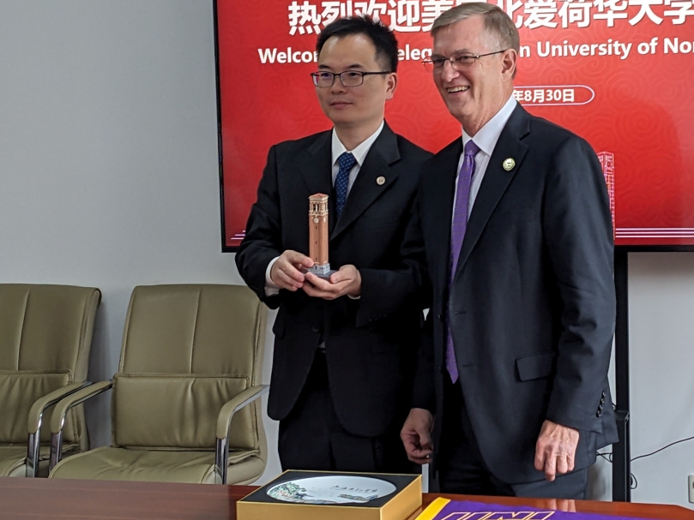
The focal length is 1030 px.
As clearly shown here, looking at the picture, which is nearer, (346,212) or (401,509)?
(401,509)

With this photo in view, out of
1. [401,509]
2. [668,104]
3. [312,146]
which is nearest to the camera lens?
[401,509]

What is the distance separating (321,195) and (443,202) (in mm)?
273

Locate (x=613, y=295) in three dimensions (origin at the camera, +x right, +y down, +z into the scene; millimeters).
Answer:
(556, 75, 2114)

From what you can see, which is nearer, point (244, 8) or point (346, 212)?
point (346, 212)

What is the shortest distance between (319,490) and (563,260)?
72 cm

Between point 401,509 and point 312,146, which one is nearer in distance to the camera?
point 401,509

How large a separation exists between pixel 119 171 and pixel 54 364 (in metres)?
0.75

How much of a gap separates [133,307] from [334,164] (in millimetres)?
1430

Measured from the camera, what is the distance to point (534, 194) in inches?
83.8

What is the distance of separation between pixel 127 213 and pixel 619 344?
74.1 inches

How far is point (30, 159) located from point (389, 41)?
6.04ft

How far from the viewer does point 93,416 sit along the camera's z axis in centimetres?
405

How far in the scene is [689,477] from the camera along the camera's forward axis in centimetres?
352

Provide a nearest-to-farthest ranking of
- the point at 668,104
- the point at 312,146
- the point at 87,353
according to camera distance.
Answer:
the point at 312,146
the point at 668,104
the point at 87,353

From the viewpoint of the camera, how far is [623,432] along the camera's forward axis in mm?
3179

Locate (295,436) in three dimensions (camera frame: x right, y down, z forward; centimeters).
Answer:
(-12, 43, 251)

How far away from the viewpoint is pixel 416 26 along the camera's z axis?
339cm

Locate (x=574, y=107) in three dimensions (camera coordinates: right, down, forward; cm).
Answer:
(74, -50, 328)

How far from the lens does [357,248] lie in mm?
2511

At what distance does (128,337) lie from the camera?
377 cm

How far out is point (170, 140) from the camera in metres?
3.86

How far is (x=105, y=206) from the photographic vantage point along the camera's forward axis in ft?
12.9
